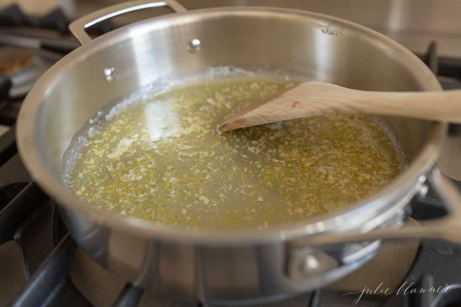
Tell me if the point at (258, 241) is farther away than the melted butter near (230, 166). Write 1 for yes and 0 for no.
0
Tell me if the point at (127, 151) is farther away than the point at (270, 207). Write 1 for yes and 0 for no.
1
Distance from the melted butter near (230, 166) to the point at (258, 241)?
about 15.9 centimeters
I need to know: is the point at (400, 187) over 50 centimeters from the camera? Write 1 for yes and 0 for no.
0
For the log: distance between the point at (127, 151) and the point at (270, 207)?
about 13.2 centimeters
